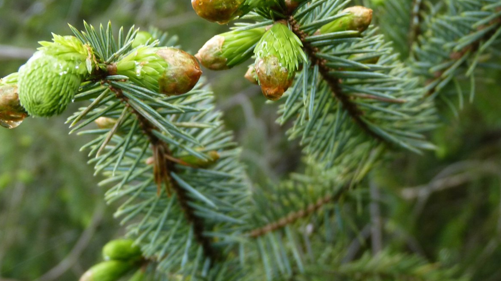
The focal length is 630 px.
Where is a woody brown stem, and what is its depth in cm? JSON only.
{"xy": [166, 177], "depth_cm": 18.3}
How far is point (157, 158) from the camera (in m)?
0.180
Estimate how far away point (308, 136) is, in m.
0.195
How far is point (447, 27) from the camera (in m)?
0.205
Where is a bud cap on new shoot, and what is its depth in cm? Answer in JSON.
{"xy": [160, 70], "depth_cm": 14.7}
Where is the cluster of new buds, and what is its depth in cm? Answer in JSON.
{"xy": [82, 66], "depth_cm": 14.3}
